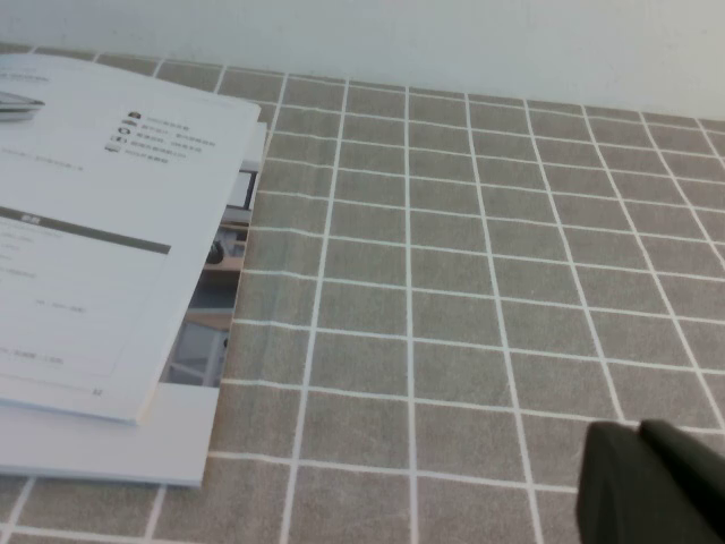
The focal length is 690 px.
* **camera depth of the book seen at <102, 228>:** 34.8 cm
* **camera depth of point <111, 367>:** 28.8 cm
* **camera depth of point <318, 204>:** 42.3 cm
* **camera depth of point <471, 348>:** 34.3 cm
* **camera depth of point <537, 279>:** 39.1 cm
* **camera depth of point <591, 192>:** 47.1 cm
